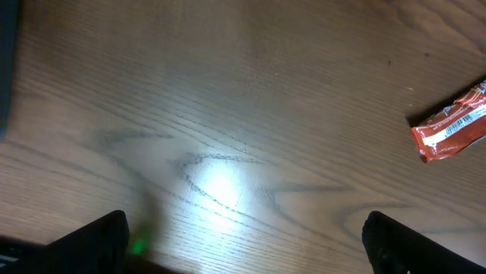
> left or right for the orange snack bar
right
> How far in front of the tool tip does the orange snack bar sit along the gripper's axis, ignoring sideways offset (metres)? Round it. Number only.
0.17
